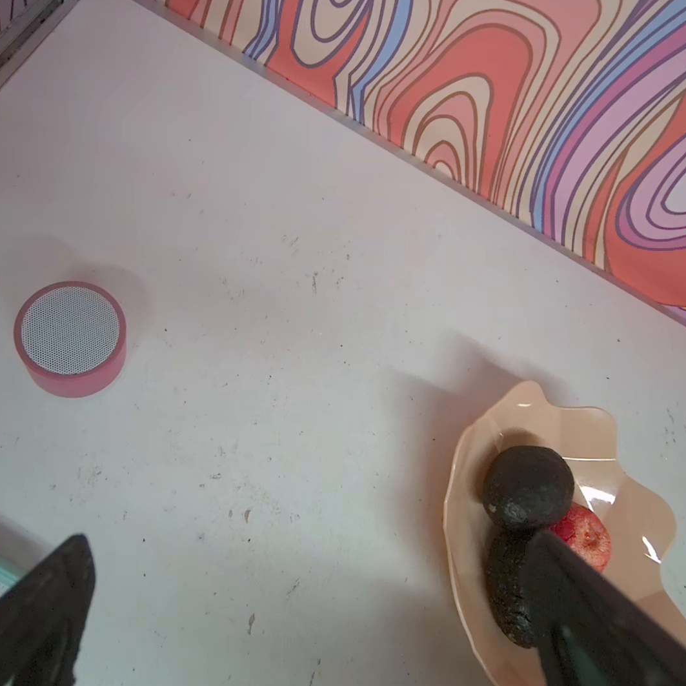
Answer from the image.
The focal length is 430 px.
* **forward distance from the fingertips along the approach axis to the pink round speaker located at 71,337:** 17 cm
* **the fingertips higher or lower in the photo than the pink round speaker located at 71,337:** lower
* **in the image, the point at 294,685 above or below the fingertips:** below
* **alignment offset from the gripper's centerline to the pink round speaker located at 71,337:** 14 cm to the left; 4 cm down
